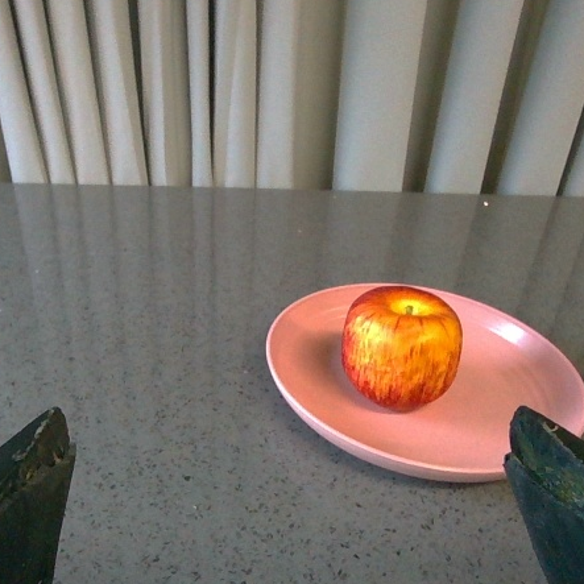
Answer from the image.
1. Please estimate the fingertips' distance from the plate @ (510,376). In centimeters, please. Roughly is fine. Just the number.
31
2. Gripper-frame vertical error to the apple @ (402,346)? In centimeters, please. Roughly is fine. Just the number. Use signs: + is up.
-10
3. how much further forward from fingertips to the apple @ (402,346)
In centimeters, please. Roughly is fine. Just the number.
16
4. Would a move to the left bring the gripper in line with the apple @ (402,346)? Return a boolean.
false
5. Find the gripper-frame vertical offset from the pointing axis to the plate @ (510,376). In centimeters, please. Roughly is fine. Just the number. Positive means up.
-15
